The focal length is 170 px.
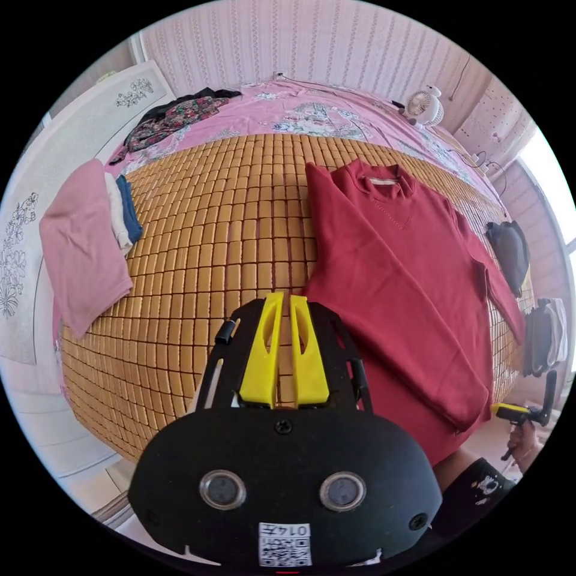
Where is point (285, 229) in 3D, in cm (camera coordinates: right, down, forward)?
(-0.7, -10.5, 26.1)

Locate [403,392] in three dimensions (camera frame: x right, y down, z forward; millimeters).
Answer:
(182, 156, 205)

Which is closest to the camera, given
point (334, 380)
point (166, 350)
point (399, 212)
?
point (334, 380)

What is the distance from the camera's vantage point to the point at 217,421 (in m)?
0.045

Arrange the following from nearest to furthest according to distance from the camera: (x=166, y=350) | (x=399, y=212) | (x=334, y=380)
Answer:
(x=334, y=380), (x=166, y=350), (x=399, y=212)

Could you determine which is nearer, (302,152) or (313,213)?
(313,213)

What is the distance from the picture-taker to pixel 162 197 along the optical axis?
284mm

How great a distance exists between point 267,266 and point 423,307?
271 mm

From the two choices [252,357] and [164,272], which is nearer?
[252,357]

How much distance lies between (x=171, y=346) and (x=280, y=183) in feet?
1.137

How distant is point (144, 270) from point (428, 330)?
0.520 meters

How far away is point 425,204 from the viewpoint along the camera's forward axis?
0.286m

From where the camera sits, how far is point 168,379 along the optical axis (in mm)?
203

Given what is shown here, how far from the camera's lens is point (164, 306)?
0.759ft

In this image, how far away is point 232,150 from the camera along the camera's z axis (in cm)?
31.8

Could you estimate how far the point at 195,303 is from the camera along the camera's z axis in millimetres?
236

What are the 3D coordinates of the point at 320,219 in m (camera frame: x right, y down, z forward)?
(0.047, -0.116, 0.245)

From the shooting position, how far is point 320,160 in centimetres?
31.6

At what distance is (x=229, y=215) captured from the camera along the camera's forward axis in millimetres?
267

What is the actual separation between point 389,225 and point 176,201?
1.432 feet

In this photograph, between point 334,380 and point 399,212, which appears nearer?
point 334,380

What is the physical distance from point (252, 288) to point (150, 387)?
0.247m

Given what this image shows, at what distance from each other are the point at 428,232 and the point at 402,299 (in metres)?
0.180
